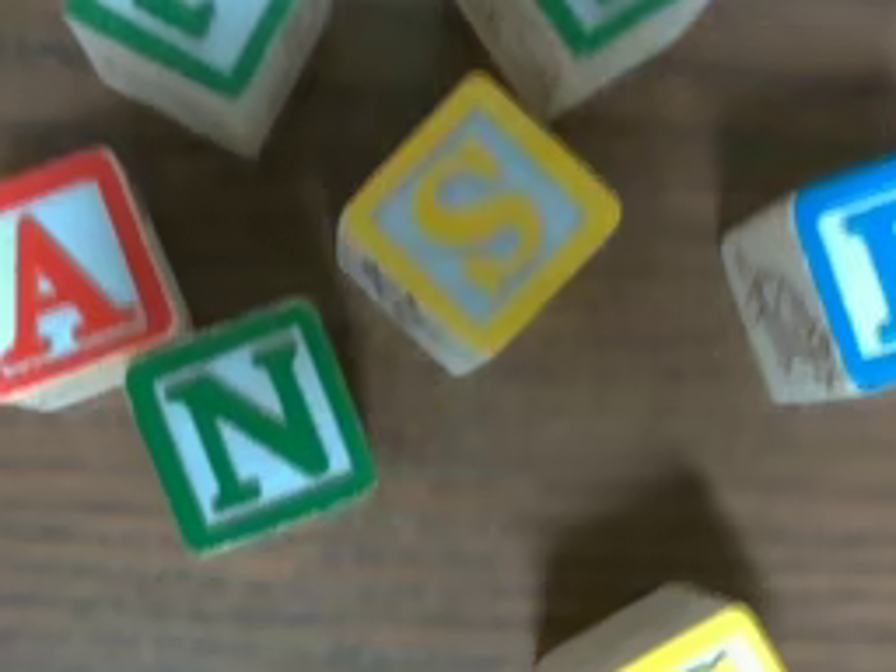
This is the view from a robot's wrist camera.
Would moving the yellow-faced cube at 481,218 a bit to the left, as the camera sees it, bring it sideways closer to the blue-edged cube at 876,267?
Answer: No.
If I poke the right side of the green block at 239,393, as seen in the image, does it move closer to the yellow-faced cube at 481,218?
Answer: No.
For someone standing behind the camera and looking the same way, is the green block at 239,393 to their right or left?
Answer: Left.
With the gripper at the image centre, which of its sides is less likely to bump the blue-edged cube at 876,267, right or left?
Answer: Left.
